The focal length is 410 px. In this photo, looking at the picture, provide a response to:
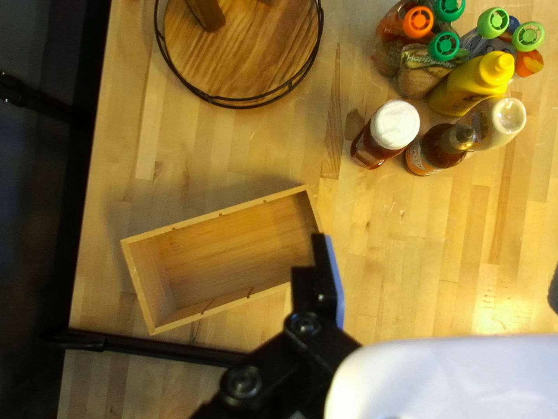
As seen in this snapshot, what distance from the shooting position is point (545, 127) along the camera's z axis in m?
0.609

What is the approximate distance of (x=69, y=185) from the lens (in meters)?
0.817

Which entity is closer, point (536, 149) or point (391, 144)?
point (391, 144)

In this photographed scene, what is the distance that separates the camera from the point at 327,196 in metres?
0.617

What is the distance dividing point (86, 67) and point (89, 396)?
0.613 m

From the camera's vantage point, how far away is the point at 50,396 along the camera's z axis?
0.830 metres

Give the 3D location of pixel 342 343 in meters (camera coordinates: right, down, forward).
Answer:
(0.015, 0.032, 0.098)

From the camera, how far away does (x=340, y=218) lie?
61.5cm

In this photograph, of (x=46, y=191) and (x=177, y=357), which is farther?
(x=46, y=191)

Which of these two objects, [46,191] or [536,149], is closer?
[536,149]

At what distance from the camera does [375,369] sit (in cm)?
7.5

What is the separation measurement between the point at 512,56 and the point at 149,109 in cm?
49.4

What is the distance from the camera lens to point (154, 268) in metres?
0.562

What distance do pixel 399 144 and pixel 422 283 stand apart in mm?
243

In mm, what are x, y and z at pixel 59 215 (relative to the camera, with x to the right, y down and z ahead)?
(-435, 11, 805)

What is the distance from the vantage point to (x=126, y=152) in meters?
0.628

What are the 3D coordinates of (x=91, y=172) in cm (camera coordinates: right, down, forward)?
(-29.0, -5.6, 62.9)

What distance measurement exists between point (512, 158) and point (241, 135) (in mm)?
407

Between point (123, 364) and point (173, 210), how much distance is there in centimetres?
24.9

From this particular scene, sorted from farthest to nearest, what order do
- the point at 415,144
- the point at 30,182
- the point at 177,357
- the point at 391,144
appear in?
the point at 30,182, the point at 177,357, the point at 415,144, the point at 391,144

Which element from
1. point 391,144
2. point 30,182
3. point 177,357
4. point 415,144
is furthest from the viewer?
point 30,182

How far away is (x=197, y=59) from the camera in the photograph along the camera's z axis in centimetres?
60.4

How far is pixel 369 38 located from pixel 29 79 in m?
0.580
